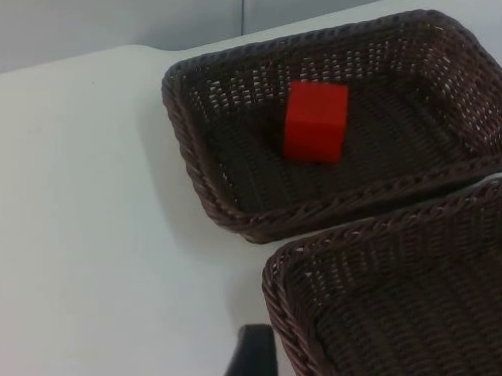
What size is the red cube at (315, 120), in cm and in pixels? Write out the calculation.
Real span ≈ 6.9 cm
Opposite edges: (313, 161), (318, 82)
Apparent span = sqrt((318 - 313)^2 + (161 - 82)^2) = 79 px
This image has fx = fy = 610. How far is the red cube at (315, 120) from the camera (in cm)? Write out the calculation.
Depth = focal length * real span / apparent span = 610 * 6.9 / 79 = 53.3 cm
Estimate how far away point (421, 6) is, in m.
0.714
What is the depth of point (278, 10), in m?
0.713
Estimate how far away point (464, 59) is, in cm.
57.2
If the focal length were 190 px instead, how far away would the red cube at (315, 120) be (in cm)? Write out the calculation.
Depth = focal length * real span / apparent span = 190 * 6.9 / 79 = 16.6 cm
